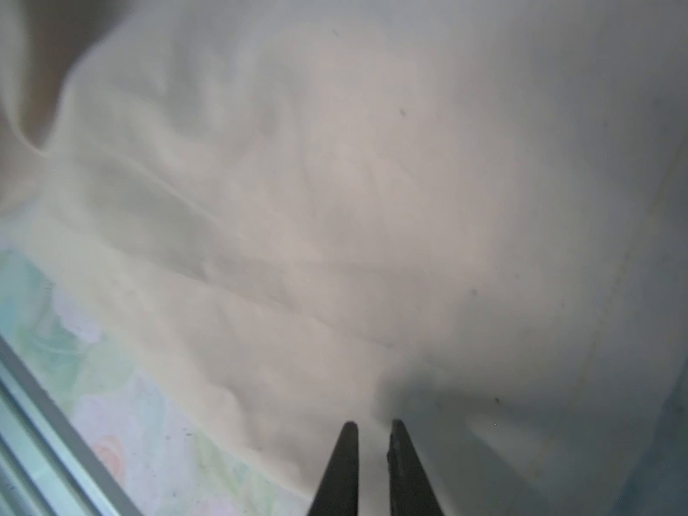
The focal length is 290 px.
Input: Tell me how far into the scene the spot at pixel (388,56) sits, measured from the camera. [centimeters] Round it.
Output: 11 cm
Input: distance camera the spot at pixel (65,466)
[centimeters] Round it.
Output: 19 cm
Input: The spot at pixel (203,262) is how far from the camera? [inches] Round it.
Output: 5 in
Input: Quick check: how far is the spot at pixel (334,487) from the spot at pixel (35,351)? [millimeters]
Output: 241 mm
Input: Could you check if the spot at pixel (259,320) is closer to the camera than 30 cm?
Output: Yes
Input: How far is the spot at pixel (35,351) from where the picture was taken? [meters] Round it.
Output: 0.20 m
